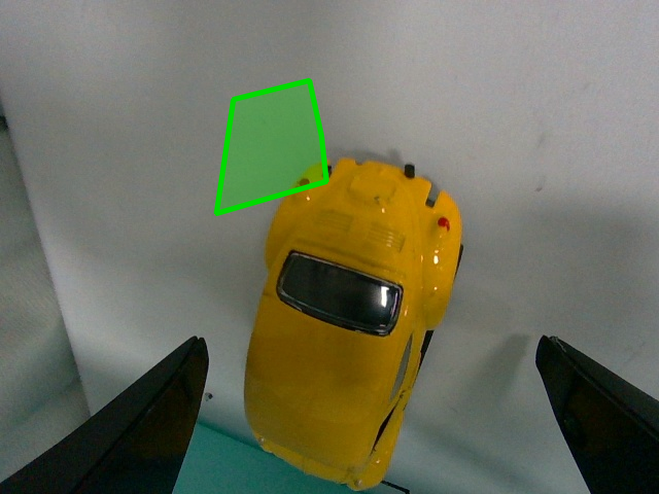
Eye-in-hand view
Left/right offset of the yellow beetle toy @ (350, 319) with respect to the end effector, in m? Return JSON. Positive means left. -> {"left_m": 0.005}
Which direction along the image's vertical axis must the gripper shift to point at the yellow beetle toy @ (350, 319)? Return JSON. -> {"answer": "up"}
